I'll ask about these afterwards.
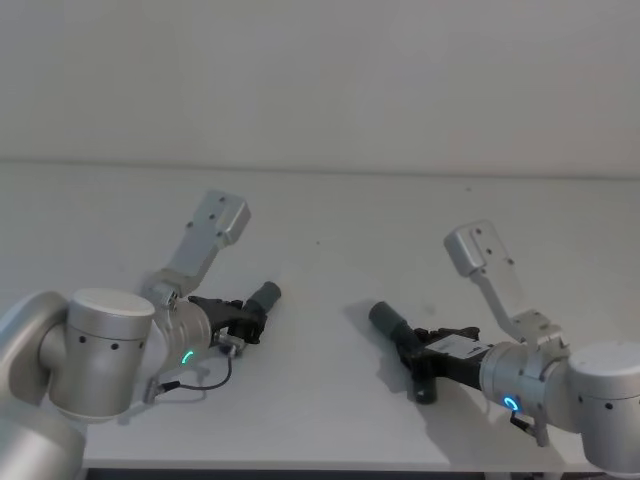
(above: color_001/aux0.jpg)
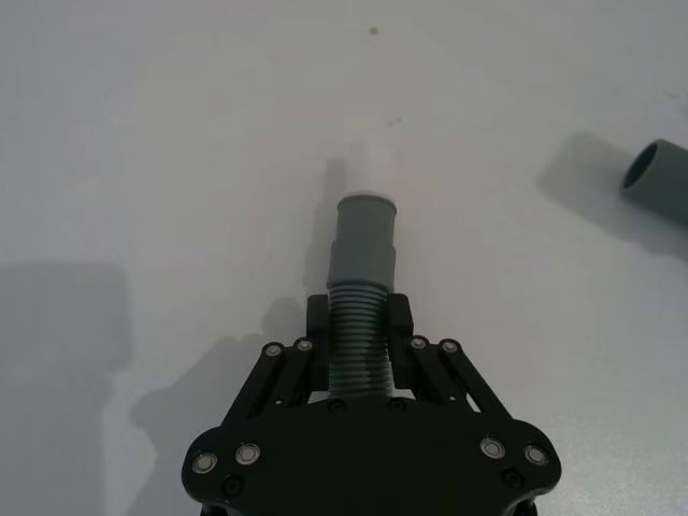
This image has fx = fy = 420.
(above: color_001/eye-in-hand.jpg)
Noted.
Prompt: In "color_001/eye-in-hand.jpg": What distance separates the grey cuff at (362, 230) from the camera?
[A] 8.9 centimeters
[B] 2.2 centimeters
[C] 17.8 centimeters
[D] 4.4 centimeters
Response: [C]

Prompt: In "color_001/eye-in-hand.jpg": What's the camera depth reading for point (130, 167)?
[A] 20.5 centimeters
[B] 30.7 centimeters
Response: [A]

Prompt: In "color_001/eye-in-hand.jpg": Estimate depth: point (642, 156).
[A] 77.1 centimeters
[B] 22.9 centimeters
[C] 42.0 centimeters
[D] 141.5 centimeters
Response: [B]

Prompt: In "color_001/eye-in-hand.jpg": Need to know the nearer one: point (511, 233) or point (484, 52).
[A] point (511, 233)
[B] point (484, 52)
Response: [A]

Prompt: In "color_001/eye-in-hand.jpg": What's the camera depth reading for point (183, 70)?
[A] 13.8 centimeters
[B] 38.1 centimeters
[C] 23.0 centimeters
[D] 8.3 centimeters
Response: [C]

